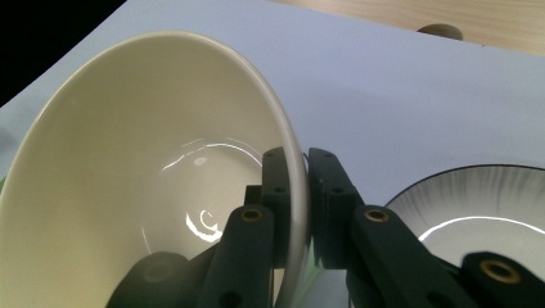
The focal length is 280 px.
the bowl at x=148, y=179 z-depth (inches): 6
dist point x=508, y=191 to point x=205, y=96 (inches): 8
